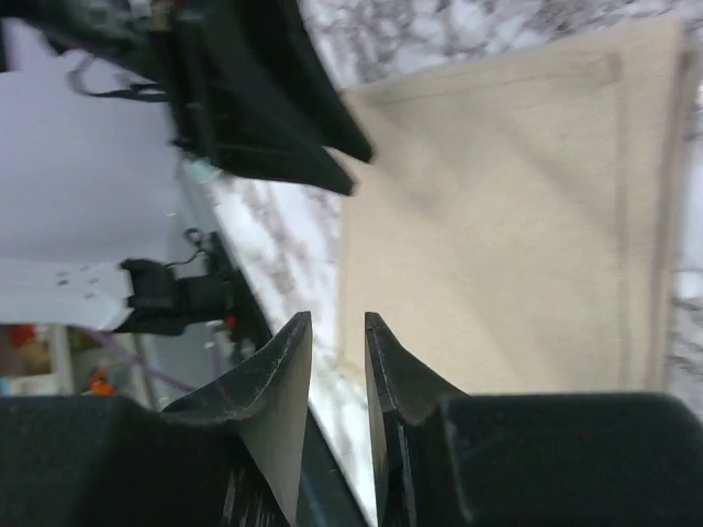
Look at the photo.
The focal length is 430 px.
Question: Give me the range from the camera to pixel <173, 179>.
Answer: 75.8 centimeters

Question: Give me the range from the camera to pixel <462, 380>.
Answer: 28.8 centimeters

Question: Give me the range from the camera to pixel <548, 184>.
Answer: 23.2 centimeters

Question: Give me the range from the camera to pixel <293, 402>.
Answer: 10.7 centimeters

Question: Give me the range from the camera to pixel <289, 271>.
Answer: 46.4 centimeters

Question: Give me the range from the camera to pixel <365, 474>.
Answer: 38.5 centimeters

